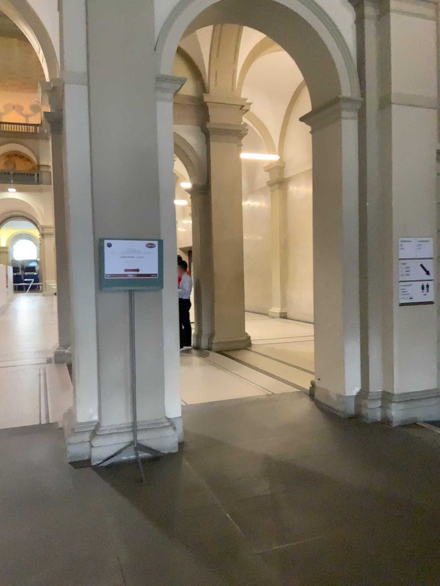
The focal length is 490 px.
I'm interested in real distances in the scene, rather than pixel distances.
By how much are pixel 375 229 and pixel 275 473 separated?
2.58 m

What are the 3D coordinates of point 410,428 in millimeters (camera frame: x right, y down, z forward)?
(1779, 1318, 4570)

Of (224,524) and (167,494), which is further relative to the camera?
(167,494)

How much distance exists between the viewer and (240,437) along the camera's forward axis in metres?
4.40

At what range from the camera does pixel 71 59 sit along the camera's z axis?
4082mm

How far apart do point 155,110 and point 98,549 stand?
3303 millimetres

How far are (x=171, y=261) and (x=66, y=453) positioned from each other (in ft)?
5.97

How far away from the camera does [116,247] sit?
3805 millimetres

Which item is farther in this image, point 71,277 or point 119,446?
point 71,277

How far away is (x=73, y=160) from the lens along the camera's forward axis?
162 inches

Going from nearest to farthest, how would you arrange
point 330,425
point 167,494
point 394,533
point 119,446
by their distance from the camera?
point 394,533 → point 167,494 → point 119,446 → point 330,425

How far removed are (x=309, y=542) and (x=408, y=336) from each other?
2.70 metres

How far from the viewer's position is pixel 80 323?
422 cm

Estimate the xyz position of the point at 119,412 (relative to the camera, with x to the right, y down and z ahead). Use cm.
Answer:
(-83, 105, 410)

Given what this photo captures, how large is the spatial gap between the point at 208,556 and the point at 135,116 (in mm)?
3250

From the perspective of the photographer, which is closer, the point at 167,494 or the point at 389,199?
the point at 167,494

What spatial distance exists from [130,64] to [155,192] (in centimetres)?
105

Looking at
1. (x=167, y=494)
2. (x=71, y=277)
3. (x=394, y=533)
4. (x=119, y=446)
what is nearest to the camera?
(x=394, y=533)

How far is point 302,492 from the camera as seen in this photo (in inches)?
131

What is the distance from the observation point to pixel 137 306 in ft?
13.5

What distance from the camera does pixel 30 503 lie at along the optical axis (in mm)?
3260

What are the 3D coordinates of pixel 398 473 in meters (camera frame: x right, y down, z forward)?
(1.31, 1.37, 3.59)

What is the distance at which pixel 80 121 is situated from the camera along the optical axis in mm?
4117
